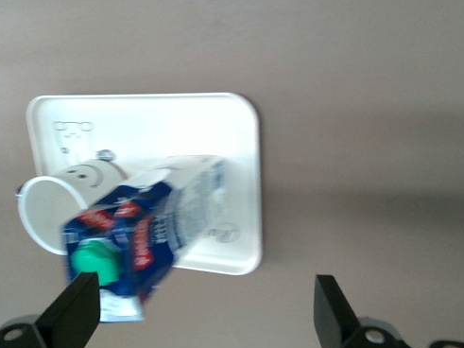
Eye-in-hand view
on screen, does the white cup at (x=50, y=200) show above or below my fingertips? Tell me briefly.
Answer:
The white cup at (x=50, y=200) appears above the fingertips in the image.
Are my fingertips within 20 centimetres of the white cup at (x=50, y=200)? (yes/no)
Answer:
No
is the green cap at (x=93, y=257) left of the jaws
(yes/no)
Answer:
Yes
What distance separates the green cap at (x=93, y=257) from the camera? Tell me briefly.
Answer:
Its depth is about 25.1 centimetres.
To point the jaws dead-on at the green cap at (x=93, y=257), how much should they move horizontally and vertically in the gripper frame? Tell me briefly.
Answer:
Shift 8.6 centimetres left and 2.4 centimetres down.
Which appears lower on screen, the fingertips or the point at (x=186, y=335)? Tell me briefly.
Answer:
In the image, the point at (x=186, y=335) appears lower than the fingertips.
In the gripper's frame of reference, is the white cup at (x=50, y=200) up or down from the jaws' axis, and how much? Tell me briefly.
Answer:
Move 3.6 centimetres down.
